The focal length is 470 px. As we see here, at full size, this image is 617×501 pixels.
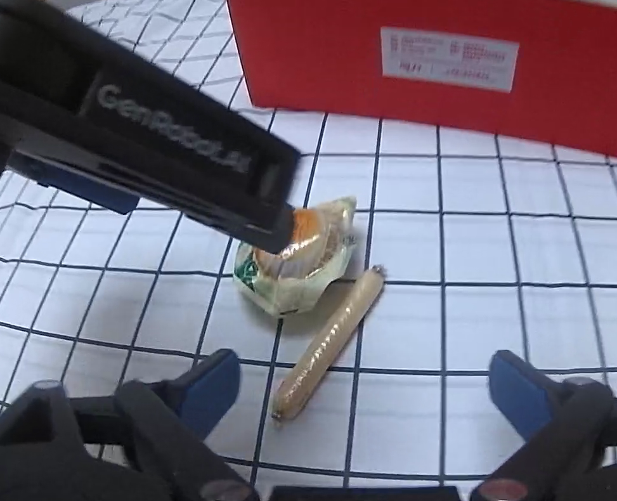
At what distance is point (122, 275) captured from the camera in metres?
0.26

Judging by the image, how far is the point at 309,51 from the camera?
0.28m

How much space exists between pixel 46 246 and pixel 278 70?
194 millimetres

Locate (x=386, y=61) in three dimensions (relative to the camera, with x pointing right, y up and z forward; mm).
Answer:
(45, 114, 266)

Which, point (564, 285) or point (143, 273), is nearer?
point (564, 285)

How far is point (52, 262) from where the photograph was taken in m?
0.27

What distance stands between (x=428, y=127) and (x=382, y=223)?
88 mm

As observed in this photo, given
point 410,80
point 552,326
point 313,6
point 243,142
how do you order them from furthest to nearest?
1. point 410,80
2. point 313,6
3. point 552,326
4. point 243,142

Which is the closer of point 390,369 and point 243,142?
point 243,142

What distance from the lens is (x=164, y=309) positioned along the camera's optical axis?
23.7 cm

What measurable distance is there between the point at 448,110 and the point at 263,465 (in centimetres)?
22.9

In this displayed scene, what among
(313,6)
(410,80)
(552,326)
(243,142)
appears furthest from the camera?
(410,80)

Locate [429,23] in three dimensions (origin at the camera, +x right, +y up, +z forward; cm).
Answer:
(6.4, 12.6, 23.4)

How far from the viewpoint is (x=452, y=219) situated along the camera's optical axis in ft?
0.81

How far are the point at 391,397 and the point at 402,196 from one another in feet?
0.39

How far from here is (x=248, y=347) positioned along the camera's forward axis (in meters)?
0.22

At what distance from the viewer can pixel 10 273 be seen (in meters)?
0.27

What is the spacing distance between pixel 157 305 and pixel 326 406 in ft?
0.34

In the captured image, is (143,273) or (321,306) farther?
(143,273)

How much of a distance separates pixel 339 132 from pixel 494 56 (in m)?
0.11

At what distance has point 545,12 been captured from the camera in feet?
0.66

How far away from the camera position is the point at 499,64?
23.8 cm

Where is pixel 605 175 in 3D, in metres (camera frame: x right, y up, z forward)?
(0.182, 0.047, 0.249)
